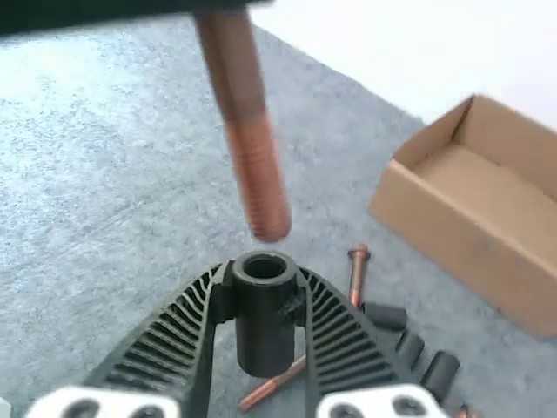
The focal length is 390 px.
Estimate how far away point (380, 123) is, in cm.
49.7
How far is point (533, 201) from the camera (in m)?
0.437
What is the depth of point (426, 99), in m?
0.505
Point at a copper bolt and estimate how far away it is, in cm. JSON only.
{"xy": [224, 32], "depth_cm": 8.2}
